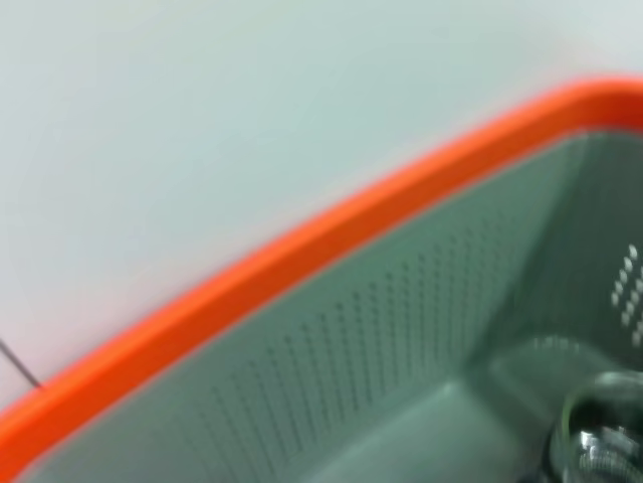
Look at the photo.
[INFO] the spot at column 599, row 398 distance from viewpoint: 36.0 cm.
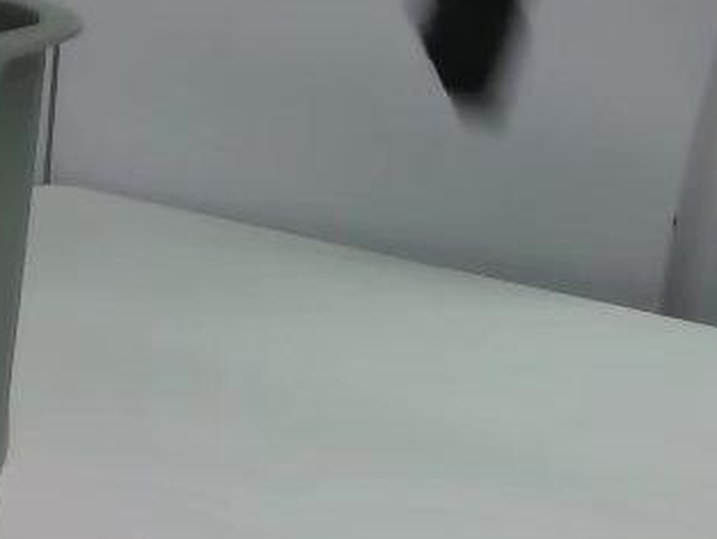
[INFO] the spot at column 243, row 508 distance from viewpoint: 52.3 cm.
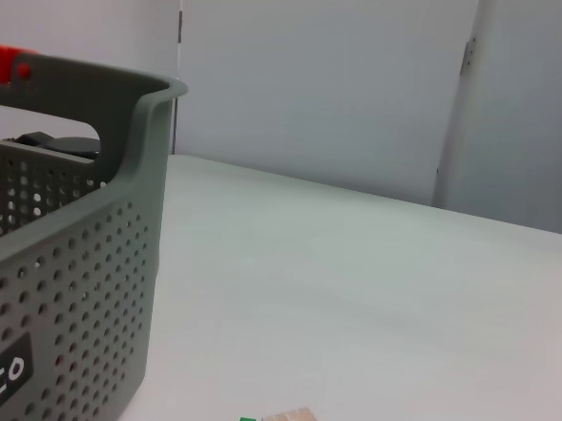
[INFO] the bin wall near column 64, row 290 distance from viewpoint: 24.5 cm.
